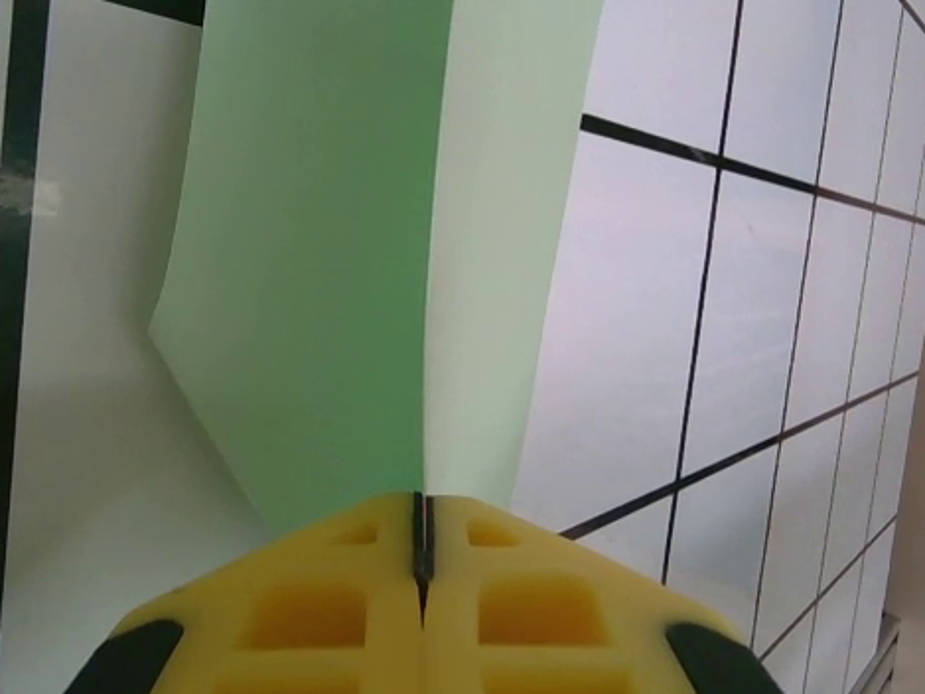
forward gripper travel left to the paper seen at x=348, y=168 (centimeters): 4.6
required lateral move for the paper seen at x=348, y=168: left
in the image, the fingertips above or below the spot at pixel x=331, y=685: above
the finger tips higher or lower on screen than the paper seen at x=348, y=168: lower
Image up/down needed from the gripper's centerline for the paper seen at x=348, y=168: up
